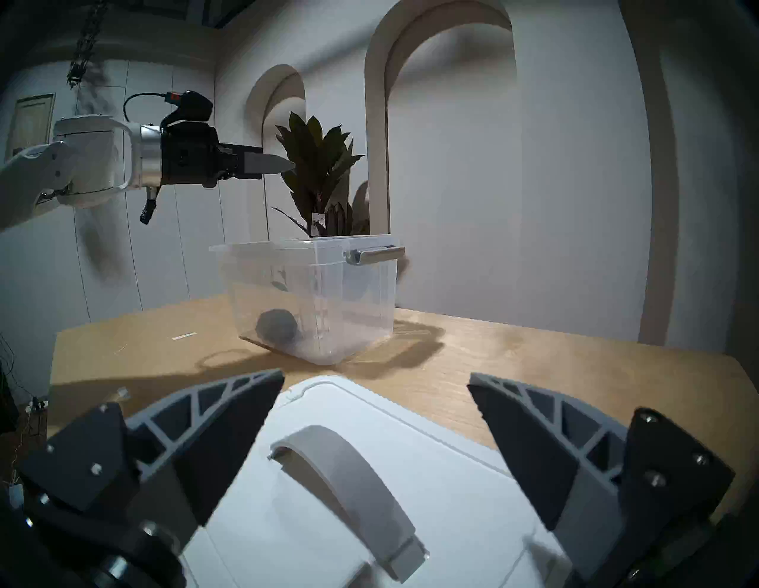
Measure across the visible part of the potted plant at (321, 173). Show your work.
True size: about 37.2 cm
Opposite edges: (281, 176), (349, 171)
Apparent size = sqrt((349 - 281)^2 + (176 - 171)^2) = 68 px
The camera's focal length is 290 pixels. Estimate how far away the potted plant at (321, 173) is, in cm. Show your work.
Depth = focal length * true size / apparent size = 290 * 37.2 / 68 = 158.6 cm
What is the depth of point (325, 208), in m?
1.65
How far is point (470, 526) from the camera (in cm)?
14.3
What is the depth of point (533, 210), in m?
1.17
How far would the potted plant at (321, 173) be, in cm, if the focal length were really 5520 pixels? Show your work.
Depth = focal length * true size / apparent size = 5520 * 37.2 / 68 = 3019.8 cm
